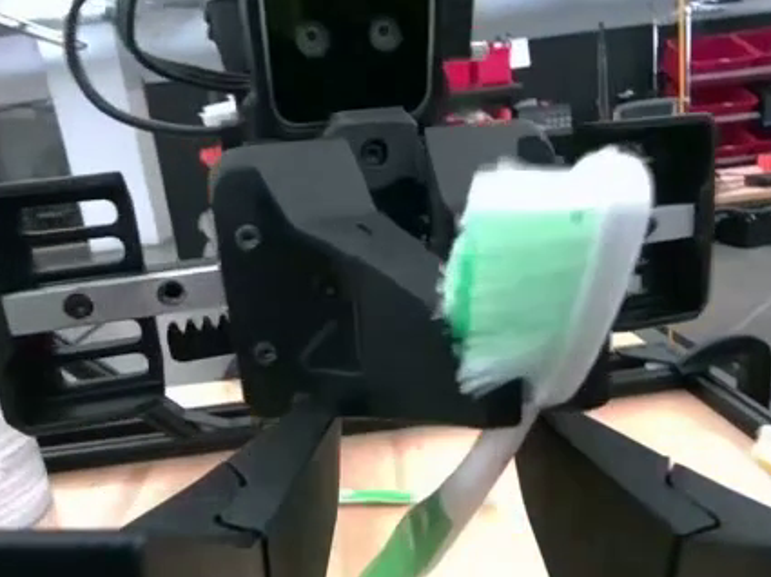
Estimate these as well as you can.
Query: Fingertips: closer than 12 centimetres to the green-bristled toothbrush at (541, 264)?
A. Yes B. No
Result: A.
